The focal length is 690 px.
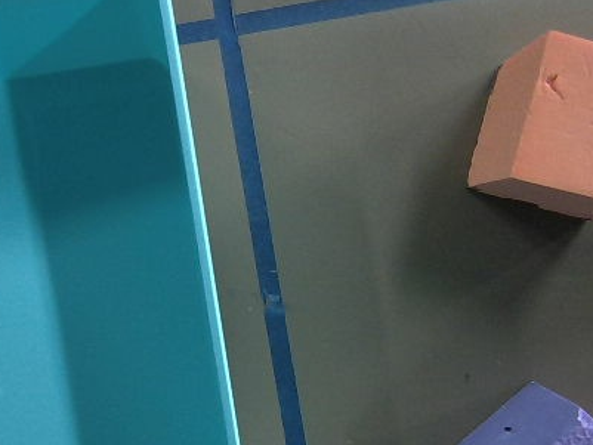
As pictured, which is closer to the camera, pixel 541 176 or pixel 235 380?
pixel 541 176

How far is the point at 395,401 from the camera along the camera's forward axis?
34.3 centimetres

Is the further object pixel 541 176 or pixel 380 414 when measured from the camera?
pixel 380 414

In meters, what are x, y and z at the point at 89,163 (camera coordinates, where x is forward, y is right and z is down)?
(0.330, -0.101, -0.029)

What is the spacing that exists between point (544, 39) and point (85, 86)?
20.6 centimetres

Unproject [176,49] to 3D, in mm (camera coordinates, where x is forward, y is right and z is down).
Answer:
(233, -40, -58)

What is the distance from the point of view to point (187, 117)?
23.4 cm

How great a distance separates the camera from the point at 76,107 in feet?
1.08

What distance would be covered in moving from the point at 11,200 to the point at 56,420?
0.11 metres

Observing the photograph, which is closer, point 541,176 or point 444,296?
point 541,176

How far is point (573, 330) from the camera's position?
0.35m

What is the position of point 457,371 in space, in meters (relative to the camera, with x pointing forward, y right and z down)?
(0.345, 0.079, 0.074)

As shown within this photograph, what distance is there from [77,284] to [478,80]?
21.9 centimetres

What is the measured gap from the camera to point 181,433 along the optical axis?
33.4 cm

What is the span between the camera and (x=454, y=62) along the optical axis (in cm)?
34.4

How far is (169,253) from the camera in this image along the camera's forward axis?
0.33m

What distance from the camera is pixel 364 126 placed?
1.120 ft

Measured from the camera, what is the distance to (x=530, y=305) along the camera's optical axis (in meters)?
0.35

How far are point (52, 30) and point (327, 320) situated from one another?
0.18 metres

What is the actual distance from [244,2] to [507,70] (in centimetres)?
12.7

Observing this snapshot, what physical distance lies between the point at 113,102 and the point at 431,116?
0.506ft
